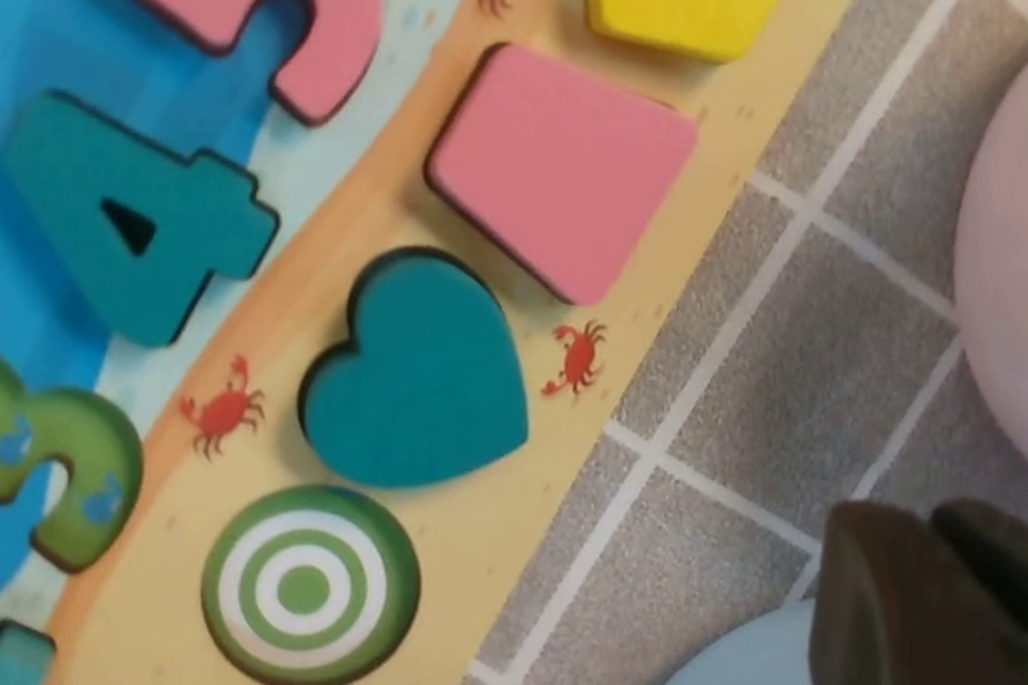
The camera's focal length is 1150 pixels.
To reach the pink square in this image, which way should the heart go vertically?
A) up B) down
A) up
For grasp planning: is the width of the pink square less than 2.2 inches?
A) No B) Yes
B) Yes
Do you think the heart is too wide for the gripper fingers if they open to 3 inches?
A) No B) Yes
A) No
